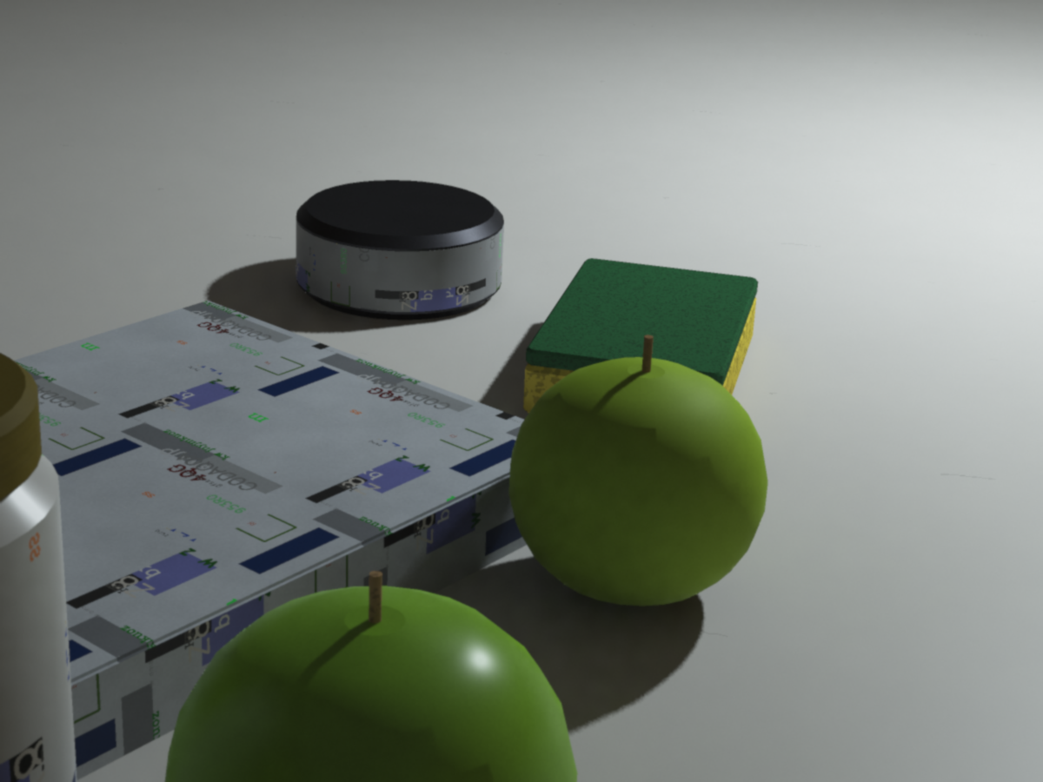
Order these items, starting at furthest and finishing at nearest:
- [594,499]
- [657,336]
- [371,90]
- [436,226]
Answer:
[371,90] > [436,226] > [657,336] > [594,499]

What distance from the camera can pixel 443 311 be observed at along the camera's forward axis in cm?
71.7

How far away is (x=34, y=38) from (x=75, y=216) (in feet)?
1.245

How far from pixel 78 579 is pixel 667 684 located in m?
0.155

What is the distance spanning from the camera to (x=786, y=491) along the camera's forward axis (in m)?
0.589

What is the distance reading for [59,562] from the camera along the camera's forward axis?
32.5 cm

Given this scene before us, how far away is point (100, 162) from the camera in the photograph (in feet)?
2.963

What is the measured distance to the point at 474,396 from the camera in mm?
649

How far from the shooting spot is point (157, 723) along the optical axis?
1.451ft

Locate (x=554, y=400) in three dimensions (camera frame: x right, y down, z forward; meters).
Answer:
(0.009, 0.003, 0.499)

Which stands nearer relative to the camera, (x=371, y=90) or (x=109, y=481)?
(x=109, y=481)

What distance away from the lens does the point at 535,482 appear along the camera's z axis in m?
0.491

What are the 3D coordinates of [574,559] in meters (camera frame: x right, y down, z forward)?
(0.014, 0.045, 0.489)

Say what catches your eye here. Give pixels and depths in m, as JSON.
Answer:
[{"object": "sponge", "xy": [636, 308], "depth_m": 0.669}]

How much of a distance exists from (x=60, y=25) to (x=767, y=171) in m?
0.515

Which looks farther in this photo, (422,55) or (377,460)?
(422,55)

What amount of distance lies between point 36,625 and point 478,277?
420 mm

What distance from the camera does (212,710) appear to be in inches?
13.53
